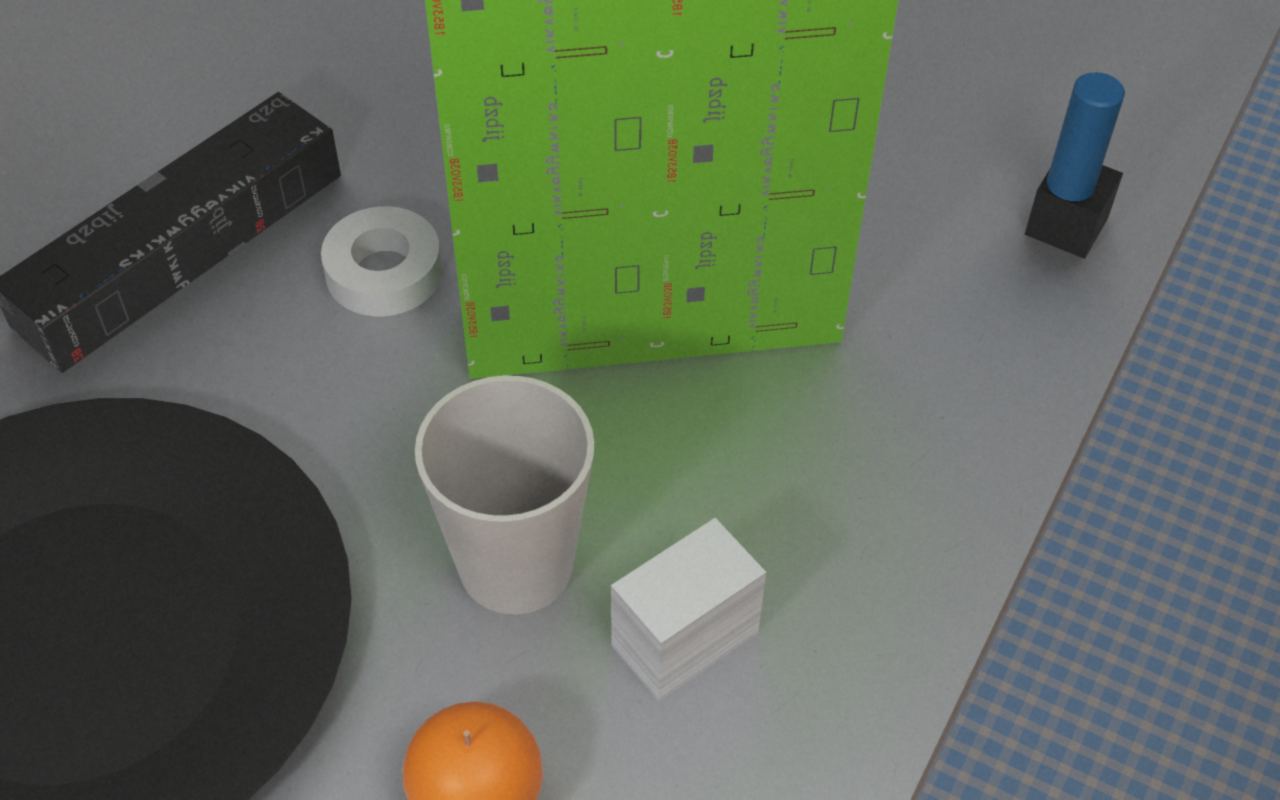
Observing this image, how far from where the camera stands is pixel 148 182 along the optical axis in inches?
36.32

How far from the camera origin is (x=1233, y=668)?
1.50 meters

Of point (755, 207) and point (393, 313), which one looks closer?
point (755, 207)

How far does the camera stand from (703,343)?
2.928ft

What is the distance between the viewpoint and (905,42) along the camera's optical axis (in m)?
1.06

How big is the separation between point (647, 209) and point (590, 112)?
0.234 ft

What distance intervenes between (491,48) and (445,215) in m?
0.26

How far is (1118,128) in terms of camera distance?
1011 millimetres

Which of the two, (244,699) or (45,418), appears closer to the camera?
(244,699)

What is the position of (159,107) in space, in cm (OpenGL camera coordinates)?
(-29.1, 17.7, -101.4)

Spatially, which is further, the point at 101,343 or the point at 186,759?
the point at 101,343

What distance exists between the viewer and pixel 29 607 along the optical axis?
0.80 metres

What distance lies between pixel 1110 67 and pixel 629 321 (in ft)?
1.26

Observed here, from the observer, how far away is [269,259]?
3.088ft

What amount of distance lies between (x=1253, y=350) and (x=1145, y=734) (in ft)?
1.54

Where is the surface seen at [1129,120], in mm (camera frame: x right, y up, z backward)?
(297, 169, -1015)

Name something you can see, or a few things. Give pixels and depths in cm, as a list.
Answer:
- block (686, 608): 74.5 cm
- box (167, 231): 90.1 cm

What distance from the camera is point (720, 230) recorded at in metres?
0.82
